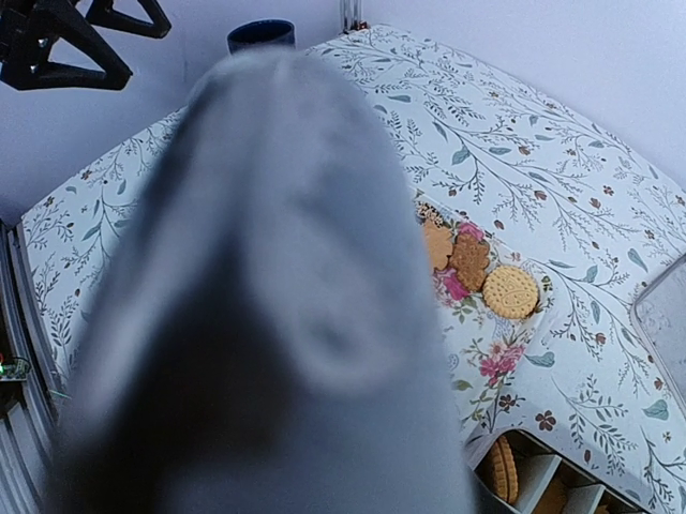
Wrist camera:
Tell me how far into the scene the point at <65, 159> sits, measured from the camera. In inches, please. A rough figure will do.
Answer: Approximately 16 in.
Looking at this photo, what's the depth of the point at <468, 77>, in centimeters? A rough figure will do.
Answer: Approximately 49 cm.
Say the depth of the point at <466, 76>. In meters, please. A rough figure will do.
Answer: Approximately 0.49 m.
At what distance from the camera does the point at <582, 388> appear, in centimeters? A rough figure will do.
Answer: Approximately 23 cm.
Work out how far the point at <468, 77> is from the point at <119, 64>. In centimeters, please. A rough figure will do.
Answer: Approximately 48 cm.
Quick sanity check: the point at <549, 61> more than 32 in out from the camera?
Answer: No.
